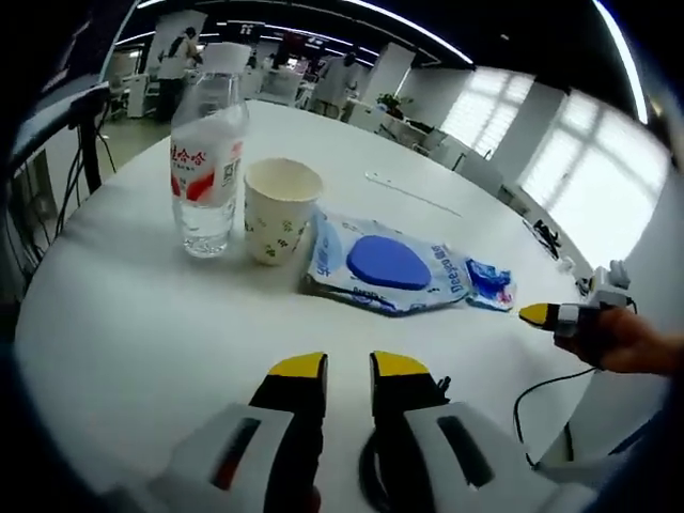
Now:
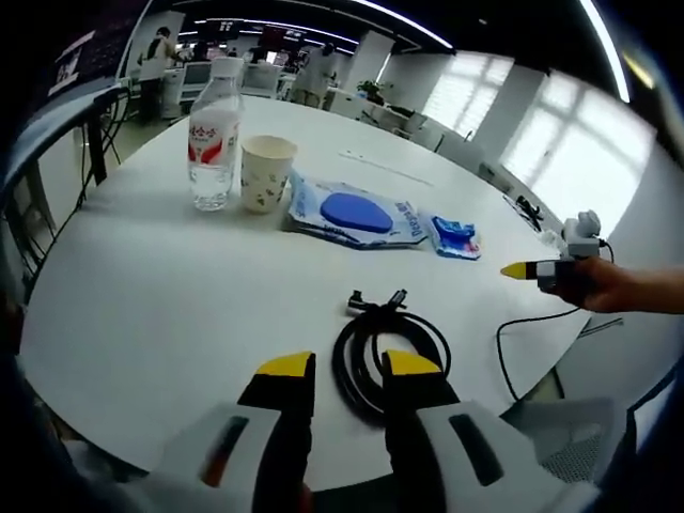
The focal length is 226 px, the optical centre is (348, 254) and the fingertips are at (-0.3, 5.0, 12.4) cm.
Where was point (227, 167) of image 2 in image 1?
[224, 205]
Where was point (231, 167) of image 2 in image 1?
[231, 202]
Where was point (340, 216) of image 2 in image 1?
[372, 271]
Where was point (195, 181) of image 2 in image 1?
[182, 221]
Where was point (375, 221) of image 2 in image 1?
[412, 276]
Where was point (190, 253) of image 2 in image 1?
[180, 322]
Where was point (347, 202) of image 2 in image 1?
[380, 249]
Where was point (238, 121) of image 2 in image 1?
[240, 140]
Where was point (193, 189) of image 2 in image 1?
[182, 229]
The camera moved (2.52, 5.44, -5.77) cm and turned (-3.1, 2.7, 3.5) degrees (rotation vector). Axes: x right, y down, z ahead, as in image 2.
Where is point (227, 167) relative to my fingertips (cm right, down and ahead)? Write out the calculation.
Match in image 1: (224, 205)
Lens distortion: too large to triangulate
Estimated depth ≈ 20.6 cm
Right of the camera ≈ -13.2 cm
Down from the camera ≈ -9.5 cm
From the fingertips = (right, down, depth) - fingertips = (-13.2, -9.5, 20.6) - (-0.3, 5.0, 12.4) = (-12.9, -14.5, 8.2) cm
Would the fingertips close on that exact spot? no
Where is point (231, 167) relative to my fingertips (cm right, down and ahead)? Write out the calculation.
Match in image 1: (231, 202)
Lens distortion: too large to triangulate
Estimated depth ≈ 21.6 cm
Right of the camera ≈ -13.2 cm
Down from the camera ≈ -9.9 cm
From the fingertips = (right, down, depth) - fingertips = (-13.2, -9.9, 21.6) - (-0.3, 5.0, 12.4) = (-12.9, -14.9, 9.2) cm
Would the fingertips close on that exact spot? no
